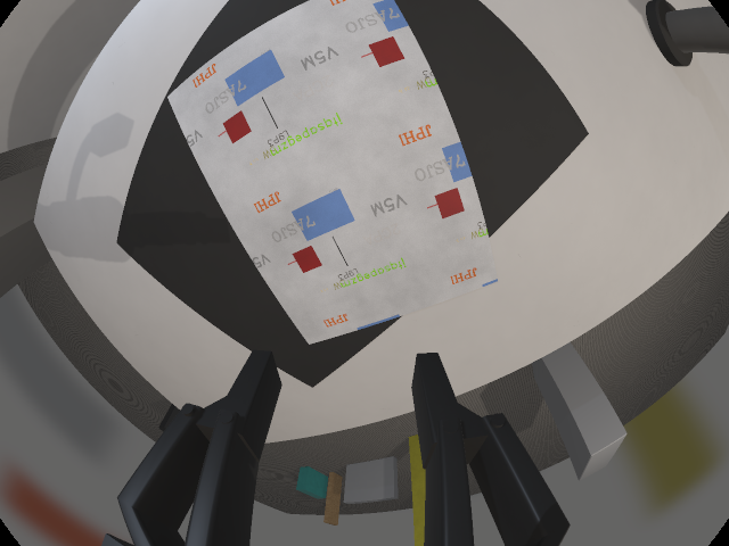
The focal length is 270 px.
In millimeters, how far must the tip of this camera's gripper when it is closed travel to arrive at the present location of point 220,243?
199

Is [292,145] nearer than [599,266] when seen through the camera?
Yes

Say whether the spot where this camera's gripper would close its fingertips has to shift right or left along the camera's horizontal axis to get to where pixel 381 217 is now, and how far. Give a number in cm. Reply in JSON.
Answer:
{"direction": "right", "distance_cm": 2.2}

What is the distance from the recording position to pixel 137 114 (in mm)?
172

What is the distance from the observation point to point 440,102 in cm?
17.5

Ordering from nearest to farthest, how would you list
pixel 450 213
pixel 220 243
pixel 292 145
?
pixel 292 145, pixel 450 213, pixel 220 243

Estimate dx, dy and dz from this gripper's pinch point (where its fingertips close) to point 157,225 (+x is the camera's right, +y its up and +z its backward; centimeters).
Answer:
(-21.1, 9.0, -12.5)

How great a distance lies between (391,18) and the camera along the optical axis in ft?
0.469

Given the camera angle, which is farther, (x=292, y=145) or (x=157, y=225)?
(x=157, y=225)

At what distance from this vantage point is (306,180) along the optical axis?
0.685 ft

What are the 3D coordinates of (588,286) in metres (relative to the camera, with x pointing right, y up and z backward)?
(0.262, -0.015, -0.245)

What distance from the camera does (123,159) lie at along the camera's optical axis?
0.635 feet

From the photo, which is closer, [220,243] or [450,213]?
[450,213]

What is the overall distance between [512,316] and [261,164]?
0.289 meters

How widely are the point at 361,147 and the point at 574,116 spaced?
0.197 m

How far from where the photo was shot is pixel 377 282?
0.824 ft

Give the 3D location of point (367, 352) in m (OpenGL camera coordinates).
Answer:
(0.003, -0.088, -0.294)

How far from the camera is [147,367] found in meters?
0.353

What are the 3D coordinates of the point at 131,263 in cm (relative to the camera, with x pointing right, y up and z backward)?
(-29.0, 1.2, -25.3)

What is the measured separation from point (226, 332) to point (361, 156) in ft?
0.812

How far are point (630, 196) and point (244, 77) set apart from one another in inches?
15.63

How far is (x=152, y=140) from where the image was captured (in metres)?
0.187

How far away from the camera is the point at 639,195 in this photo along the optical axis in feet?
0.615

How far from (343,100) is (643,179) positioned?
1.079ft

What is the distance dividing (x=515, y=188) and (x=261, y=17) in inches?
10.19

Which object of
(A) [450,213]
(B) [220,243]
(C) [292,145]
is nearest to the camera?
(C) [292,145]
